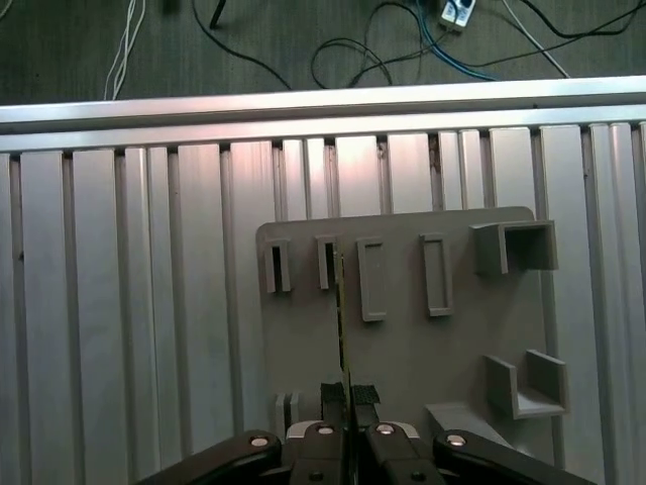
how far away is the spot at x=467, y=373 from the camera in this shot
A rough figure will do. Reply in plain English. -> It's 29 centimeters away.
Depth estimate for the spot at x=361, y=50, please. A rough figure will do. Reply in plain English. -> I'd estimate 116 centimeters.
Determine whether the grey fixture at x=404, y=334 is located at a distance greater than 22 centimeters from the camera. -> yes
What's the z-distance of the spot at x=361, y=258 from the camera? A rough figure will do. Reply in plain English. -> Depth: 28 centimeters.
How far does the camera sit from the spot at x=642, y=232? A rough figure will do. Reply in plain English. -> Its depth is about 31 centimeters.
What's the distance between the spot at x=642, y=232 and the grey fixture at x=404, y=334? A rough figure will do. Reply in plain English. -> Roughly 20 centimeters.
Now determine: the spot at x=528, y=458 or the spot at x=124, y=212, which is farther from the camera? Reply in plain English. -> My answer is the spot at x=124, y=212.
